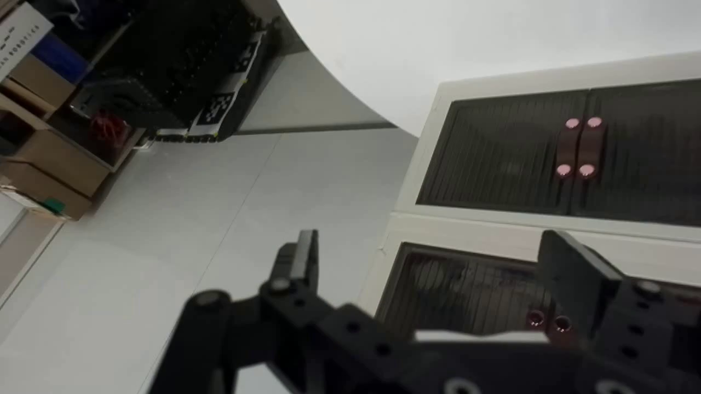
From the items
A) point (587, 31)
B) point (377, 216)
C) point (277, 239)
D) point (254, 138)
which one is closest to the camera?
point (587, 31)

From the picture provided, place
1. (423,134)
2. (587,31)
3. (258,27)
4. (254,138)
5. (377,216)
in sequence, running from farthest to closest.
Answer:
(258,27), (254,138), (377,216), (423,134), (587,31)

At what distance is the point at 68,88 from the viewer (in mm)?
1781

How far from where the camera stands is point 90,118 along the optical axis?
1.98 metres

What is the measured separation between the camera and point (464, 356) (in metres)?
0.09

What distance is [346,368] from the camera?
0.09m

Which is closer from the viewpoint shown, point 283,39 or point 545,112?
point 545,112

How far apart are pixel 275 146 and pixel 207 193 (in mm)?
323

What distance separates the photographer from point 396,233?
56.5 cm

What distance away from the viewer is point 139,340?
1214 millimetres

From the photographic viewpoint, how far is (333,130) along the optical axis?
52.55 inches

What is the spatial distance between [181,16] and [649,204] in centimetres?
172.1

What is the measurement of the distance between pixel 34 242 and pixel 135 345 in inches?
49.71

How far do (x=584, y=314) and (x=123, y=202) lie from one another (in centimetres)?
206.7

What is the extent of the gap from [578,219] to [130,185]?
6.518ft

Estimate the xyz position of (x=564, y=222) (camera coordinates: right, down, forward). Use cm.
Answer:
(24.2, 2.8, 45.9)

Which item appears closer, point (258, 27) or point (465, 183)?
point (465, 183)

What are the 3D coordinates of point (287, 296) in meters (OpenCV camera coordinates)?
(-0.018, 0.027, 0.111)

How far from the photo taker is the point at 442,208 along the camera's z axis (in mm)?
548

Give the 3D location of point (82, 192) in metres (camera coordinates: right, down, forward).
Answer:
(-1.263, -0.027, 1.888)

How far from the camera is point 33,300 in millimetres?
1741

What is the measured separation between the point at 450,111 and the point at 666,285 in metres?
0.38

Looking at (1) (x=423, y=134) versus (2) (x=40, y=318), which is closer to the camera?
(1) (x=423, y=134)
